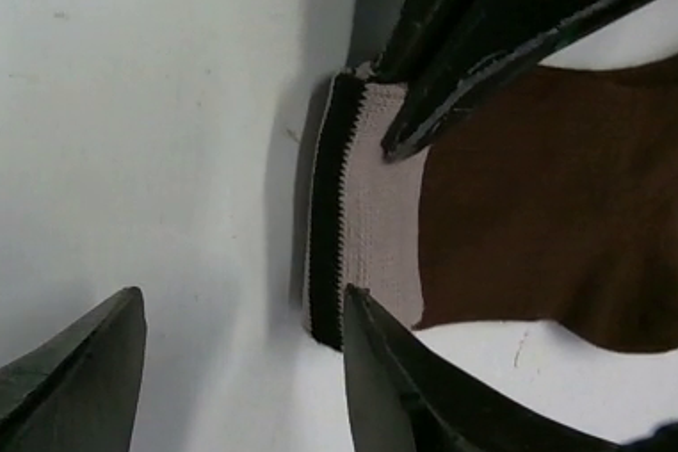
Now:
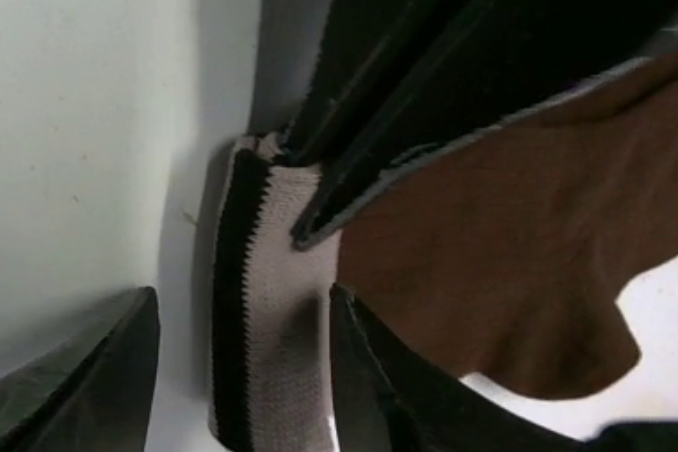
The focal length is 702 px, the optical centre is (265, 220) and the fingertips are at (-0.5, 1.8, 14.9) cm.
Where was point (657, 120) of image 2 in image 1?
out of view
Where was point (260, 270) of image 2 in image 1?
[355, 175]
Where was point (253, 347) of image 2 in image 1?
[346, 245]
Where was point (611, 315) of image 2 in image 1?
out of view
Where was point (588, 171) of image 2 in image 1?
[667, 132]
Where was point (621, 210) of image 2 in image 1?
out of view
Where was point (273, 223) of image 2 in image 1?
[366, 131]
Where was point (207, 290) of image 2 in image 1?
[307, 200]
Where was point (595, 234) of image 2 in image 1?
[675, 196]
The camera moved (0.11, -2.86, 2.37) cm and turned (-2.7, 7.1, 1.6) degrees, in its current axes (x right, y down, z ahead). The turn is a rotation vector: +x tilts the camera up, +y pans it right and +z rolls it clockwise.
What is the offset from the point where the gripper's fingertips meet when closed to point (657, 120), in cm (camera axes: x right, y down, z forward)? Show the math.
Match in image 1: out of view, so can't triangulate
Estimated depth: about 23.1 cm
Right of the camera = (x - centre x) * depth / focal length = (657 - 265) * 23.1 / 702 = 12.9 cm
Down from the camera = (y - centre y) * depth / focal length = (120 - 220) * 23.1 / 702 = -3.3 cm
From the fingertips = (right, down, depth) - fingertips = (12.9, -3.3, 23.1) - (-0.5, 1.8, 14.9) = (13.4, -5.1, 8.2) cm
Would closing now pinch that exact spot? no
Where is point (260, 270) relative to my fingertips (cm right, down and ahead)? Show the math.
Match in image 1: (355, 175)
Lens distortion: small
With the camera's turn undone = (355, 175) rotated by (2.7, -7.1, -1.6) degrees = (266, 141)
Parallax in y = 141 - 270 = -129 px
Pixels from centre = 141 - 220 = -79 px
Depth = (focal length * move down - pixels from centre * move ahead) / parallax = (702 * (-2.86) - (-79) * 2.37) / (-129) = (-2007.72 - (-187.23)) / (-129) = -1820.49 / (-129) = 14.1 cm
Right of the camera = (x - centre x) * depth / focal length = (260 - 265) * 14.1 / 702 = -0.1 cm
Down from the camera = (y - centre y) * depth / focal length = (270 - 220) * 14.1 / 702 = 1.0 cm
From the fingertips = (right, down, depth) - fingertips = (-0.1, 1.0, 14.1) - (-0.5, 1.8, 14.9) = (0.4, -0.8, -0.8) cm
Would closing now pinch that exact spot? maybe
